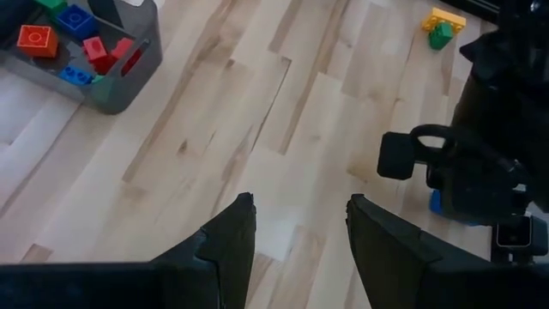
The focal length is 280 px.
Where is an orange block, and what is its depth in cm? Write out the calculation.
Pixel: (39, 39)
Edges: (37, 56), (38, 26)
Apparent span = sqrt((38 - 37)**2 + (56 - 26)**2) = 30 px
Physical span ~ 3.8 cm
Distance = focal length * physical span / apparent span = 280 * 3.8 / 30 = 35.5 cm
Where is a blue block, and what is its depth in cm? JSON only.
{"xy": [77, 21], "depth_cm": 36.8}
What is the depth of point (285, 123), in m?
0.398
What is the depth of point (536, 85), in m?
0.191
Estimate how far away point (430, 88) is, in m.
0.465
